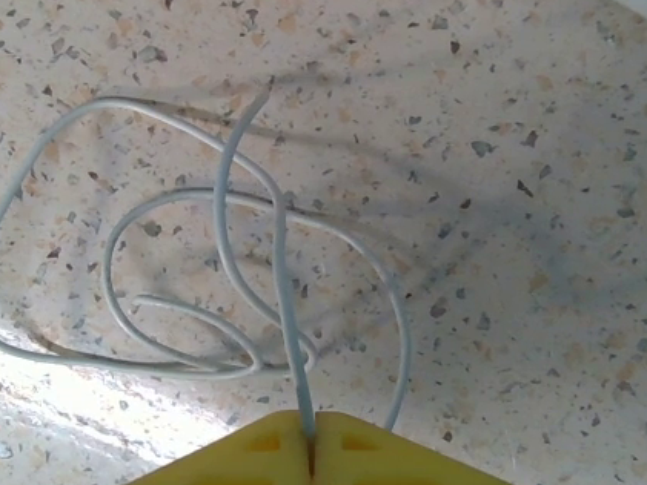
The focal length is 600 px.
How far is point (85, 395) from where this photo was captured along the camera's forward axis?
13.2cm

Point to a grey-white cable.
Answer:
(197, 250)

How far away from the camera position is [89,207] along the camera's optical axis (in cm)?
12.8

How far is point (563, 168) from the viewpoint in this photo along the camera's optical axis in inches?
4.81

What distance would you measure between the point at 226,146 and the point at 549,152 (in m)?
0.065

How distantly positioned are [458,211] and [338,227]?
0.98 inches

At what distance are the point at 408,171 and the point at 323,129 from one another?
0.019 m

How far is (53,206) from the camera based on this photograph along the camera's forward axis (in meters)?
0.128

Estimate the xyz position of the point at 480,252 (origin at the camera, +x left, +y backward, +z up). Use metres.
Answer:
(-0.032, -0.125, -0.002)

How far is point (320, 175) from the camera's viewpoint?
125 mm

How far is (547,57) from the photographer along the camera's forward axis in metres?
0.120

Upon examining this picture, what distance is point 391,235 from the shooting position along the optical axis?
0.411 feet

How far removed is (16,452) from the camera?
0.135m

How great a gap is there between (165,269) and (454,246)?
61 millimetres

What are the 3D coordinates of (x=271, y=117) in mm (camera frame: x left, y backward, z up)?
(11, -124, 26)
